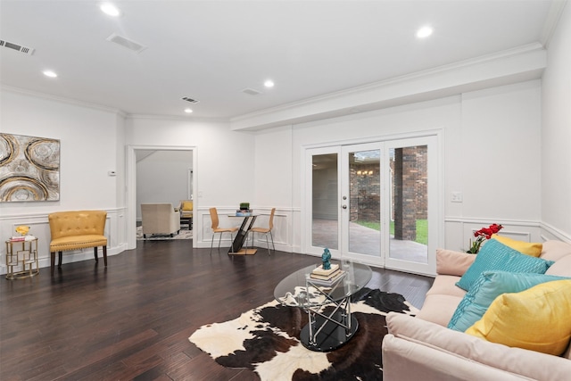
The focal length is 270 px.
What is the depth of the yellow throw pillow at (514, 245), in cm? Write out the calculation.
Edges: (491, 237), (542, 247)
Real size ≈ 39.4 cm
Size in pixels = √((542 − 491)² + (247 − 237)²) = 52 px
Distance from the camera = focal length × real size / size in pixels = 270 × 39.4 / 52 = 204.6 cm
